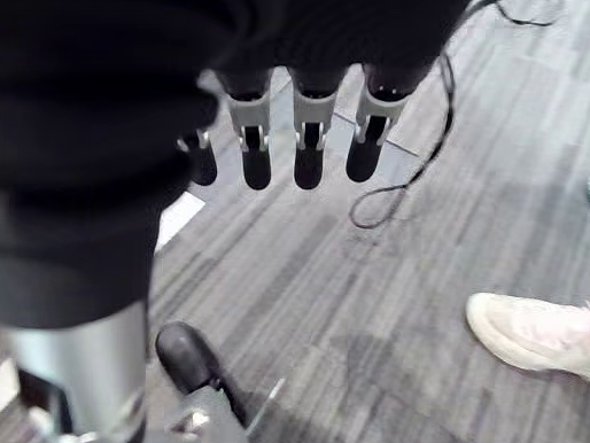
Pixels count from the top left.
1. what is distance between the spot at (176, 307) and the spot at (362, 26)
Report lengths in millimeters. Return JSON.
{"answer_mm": 583}
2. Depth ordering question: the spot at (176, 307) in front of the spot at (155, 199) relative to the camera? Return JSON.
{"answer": false}
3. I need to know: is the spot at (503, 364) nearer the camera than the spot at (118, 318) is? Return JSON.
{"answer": false}
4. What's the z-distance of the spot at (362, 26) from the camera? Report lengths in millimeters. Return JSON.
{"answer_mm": 71}
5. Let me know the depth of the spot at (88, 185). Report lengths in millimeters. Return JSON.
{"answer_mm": 55}
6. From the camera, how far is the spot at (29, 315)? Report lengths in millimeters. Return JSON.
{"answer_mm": 62}
